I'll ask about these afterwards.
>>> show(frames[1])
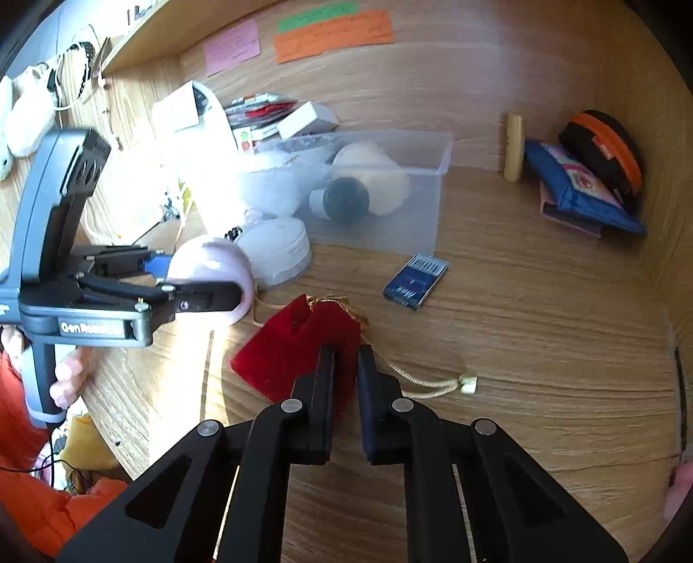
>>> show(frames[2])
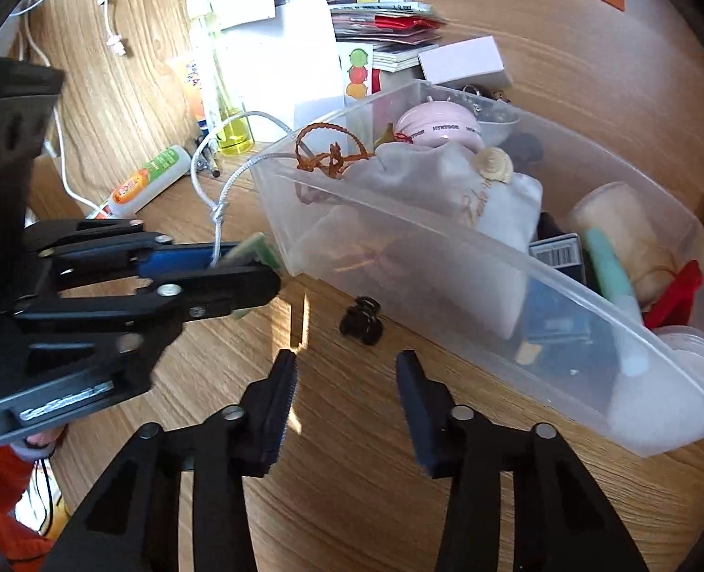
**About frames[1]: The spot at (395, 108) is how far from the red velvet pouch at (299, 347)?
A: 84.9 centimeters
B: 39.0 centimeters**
B

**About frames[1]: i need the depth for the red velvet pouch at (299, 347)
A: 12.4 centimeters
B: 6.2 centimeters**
A

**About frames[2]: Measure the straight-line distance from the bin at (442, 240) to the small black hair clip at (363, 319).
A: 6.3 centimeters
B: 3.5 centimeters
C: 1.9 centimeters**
A

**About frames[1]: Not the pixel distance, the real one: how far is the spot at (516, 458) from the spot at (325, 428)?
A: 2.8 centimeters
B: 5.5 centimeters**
B

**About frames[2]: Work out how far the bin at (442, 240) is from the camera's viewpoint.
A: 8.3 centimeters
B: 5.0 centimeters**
A

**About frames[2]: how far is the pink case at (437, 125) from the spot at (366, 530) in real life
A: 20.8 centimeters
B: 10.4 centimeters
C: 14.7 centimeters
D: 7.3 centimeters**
A

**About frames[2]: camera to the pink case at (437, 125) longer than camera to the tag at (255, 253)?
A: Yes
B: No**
A

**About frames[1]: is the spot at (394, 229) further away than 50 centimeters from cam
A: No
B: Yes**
A

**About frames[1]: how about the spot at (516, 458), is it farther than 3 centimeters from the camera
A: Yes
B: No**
A

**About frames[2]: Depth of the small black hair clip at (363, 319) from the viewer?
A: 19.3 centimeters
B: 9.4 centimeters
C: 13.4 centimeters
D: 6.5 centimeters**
C

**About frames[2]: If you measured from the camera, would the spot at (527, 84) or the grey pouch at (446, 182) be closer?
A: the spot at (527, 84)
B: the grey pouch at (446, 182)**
B

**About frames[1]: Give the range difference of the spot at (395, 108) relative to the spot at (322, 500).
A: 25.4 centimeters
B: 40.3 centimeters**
A

